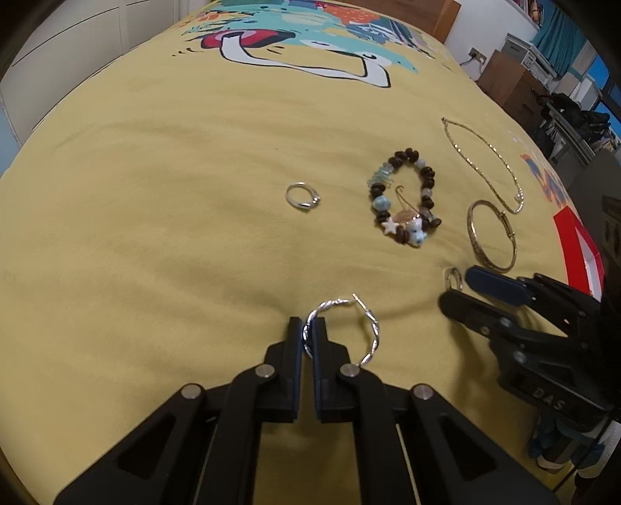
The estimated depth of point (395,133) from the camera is 184 millimeters.
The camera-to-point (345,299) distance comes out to 119 millimeters.
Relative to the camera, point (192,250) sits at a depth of 114 millimeters.
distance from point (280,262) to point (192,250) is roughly 47 millimeters
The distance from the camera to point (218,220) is 123 millimeters.
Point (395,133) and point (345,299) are 162 millimeters apart.
